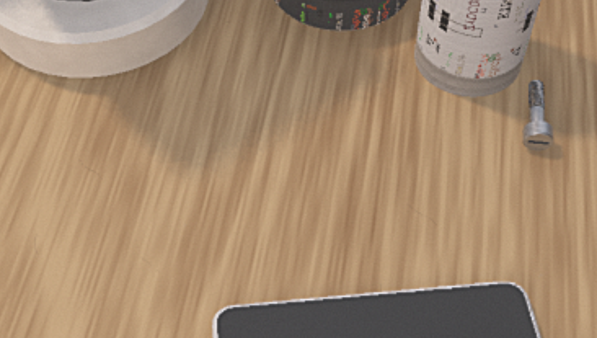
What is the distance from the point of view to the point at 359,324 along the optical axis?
17.22 inches

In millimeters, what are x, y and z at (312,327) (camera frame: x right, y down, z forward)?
(6, 71, 436)

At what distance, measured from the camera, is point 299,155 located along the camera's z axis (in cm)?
50.5

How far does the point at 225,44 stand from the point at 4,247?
6.85 inches

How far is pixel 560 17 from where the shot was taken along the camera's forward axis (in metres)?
0.57

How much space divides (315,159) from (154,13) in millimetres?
119

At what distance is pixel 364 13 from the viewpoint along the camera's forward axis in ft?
1.79

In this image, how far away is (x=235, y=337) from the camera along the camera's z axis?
0.43m

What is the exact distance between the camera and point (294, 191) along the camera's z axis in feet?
1.61

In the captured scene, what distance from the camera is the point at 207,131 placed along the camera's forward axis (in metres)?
0.51

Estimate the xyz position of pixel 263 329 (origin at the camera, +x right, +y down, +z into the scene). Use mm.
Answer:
(-16, 72, 435)

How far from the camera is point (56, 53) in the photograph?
516 millimetres

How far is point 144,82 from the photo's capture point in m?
0.54

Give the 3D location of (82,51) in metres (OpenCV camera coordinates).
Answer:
(-0.117, -0.064, 0.514)
